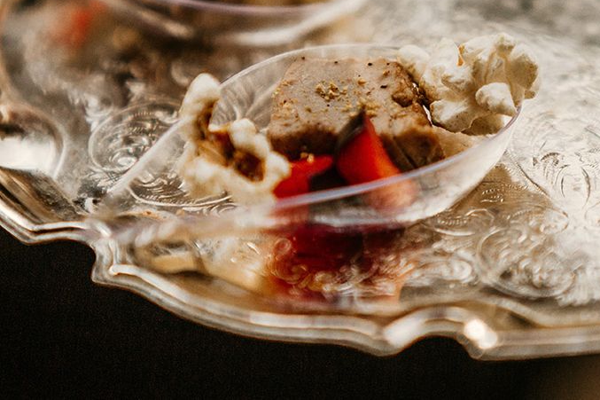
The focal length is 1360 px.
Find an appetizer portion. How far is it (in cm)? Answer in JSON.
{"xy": [356, 121], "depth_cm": 30.6}
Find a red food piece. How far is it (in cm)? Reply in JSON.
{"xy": [373, 168], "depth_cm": 30.1}
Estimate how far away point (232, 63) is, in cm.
36.9
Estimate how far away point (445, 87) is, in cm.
31.3
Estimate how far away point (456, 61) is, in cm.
31.5
